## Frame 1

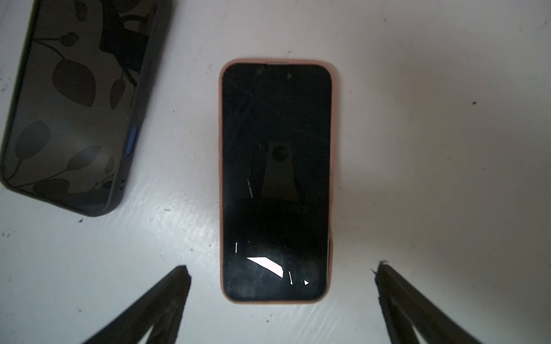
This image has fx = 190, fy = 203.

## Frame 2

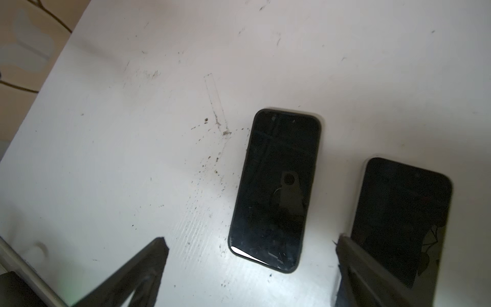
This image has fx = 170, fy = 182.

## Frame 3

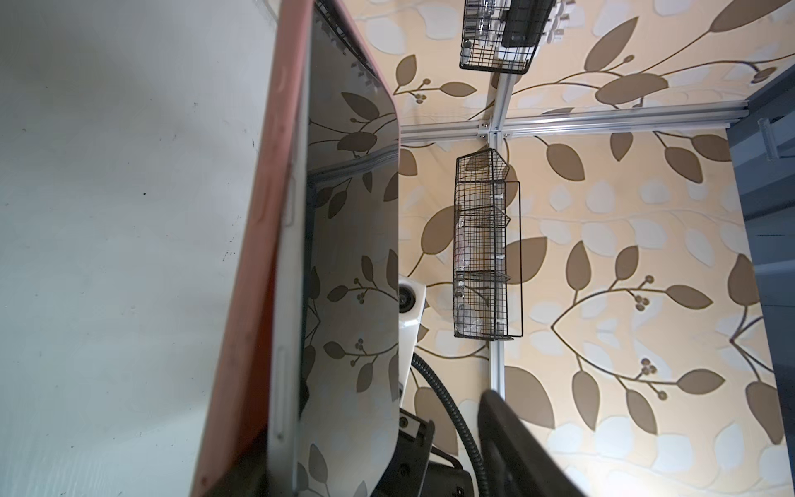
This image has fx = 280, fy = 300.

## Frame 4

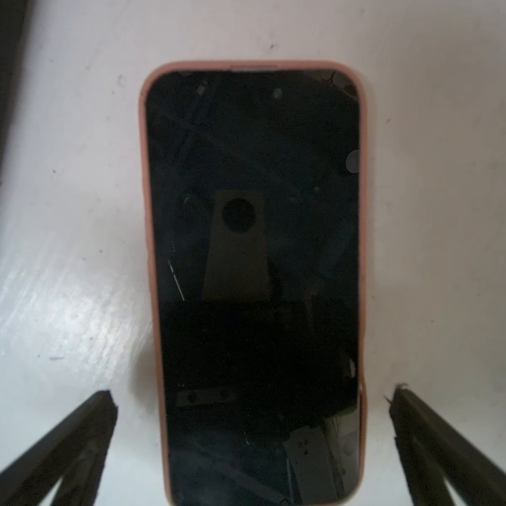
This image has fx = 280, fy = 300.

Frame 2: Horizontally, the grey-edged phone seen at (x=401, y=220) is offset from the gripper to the right.
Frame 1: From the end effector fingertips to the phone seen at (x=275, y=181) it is 5.5 cm.
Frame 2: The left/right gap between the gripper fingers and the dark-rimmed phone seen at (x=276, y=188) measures 2.8 cm to the right.
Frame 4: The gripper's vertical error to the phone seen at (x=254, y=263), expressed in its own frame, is 3.7 cm up.
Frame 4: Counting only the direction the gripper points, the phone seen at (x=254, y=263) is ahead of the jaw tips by 2.6 cm.
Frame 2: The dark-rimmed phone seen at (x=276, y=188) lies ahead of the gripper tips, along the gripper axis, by 8.3 cm.
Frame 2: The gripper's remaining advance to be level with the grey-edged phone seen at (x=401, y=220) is 4.9 cm.
